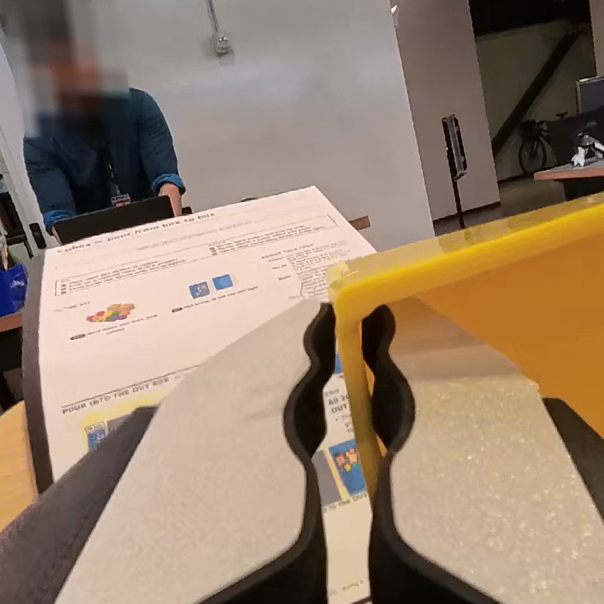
Identify whichever of point x=428, y=585 and point x=393, y=177 lies farther from the camera.
Point x=393, y=177
Identify whichever of point x=33, y=274 and point x=90, y=504 lies farther from the camera.
Point x=33, y=274
Identify whichever of point x=364, y=68 and point x=557, y=587 lies farther from the camera.
Point x=364, y=68
Need depth of point x=566, y=344 from the camera. Report lengths in centimeters. Round it. Say it as you would aloud.
Nineteen centimetres
What is the direct line distance between point x=90, y=504 and point x=428, y=585 in centimeters? Round it. Say it as you would aloud.
Four centimetres
How far is point x=566, y=344 located from point x=393, y=177 in centimeters? Round it. Say it as you would aloud.
Four hundred eighty-nine centimetres
